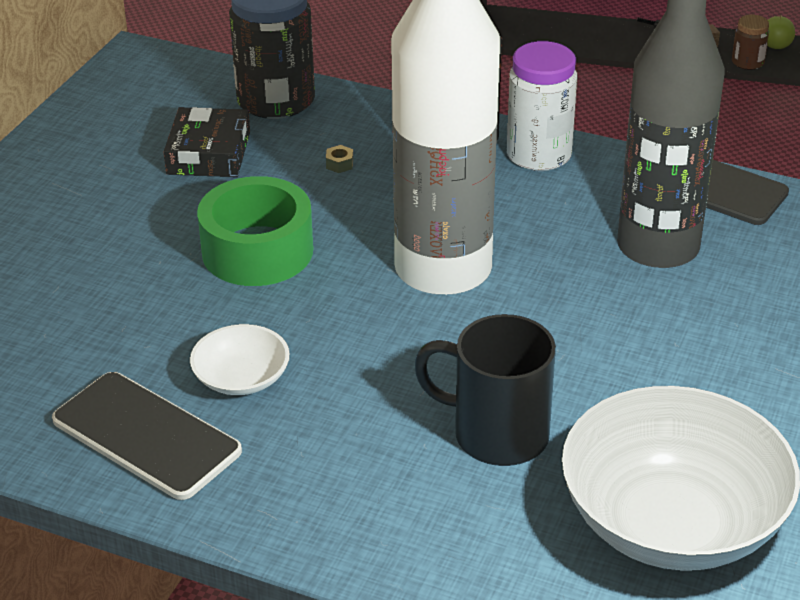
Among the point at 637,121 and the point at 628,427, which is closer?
the point at 628,427

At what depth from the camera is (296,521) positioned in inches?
47.77

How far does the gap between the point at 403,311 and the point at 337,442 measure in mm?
170

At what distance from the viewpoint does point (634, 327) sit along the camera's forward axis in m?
1.384

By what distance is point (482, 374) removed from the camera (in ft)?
3.945

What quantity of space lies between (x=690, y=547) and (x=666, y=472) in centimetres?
7.6

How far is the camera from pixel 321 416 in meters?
1.302

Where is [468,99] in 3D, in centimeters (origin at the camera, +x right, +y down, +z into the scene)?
(5.5, -16.2, 129.7)

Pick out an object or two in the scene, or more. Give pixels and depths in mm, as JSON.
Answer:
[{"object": "phone", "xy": [147, 435], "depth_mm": 1275}, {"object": "box", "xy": [207, 142], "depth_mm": 1559}]

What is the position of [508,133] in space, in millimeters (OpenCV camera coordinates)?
(105, -162, 1561)

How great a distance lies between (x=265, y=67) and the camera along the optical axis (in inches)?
62.83

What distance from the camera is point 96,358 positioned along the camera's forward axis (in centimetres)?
135.9

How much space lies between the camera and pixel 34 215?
1517 millimetres

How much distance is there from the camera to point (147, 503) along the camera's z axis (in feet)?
4.032

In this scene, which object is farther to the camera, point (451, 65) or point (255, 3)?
point (255, 3)

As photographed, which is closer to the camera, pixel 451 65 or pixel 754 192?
pixel 451 65

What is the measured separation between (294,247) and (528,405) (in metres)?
0.307

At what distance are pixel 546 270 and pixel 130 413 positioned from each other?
398 millimetres
